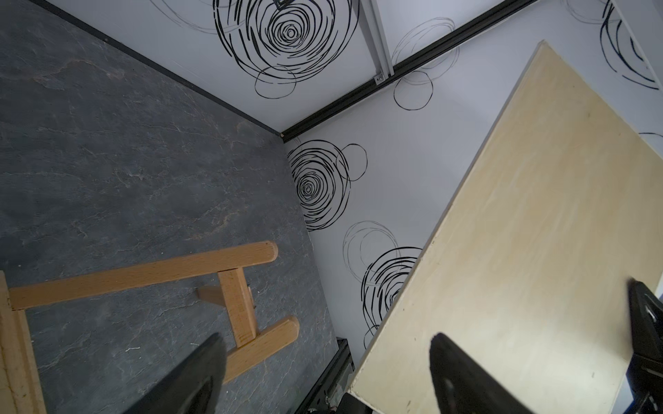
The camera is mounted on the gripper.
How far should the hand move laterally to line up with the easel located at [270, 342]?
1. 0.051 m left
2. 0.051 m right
1. 0.051 m left
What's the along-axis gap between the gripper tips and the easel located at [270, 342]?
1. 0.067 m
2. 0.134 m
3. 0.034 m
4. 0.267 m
1. 0.067 m
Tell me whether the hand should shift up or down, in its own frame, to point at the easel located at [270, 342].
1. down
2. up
1. down
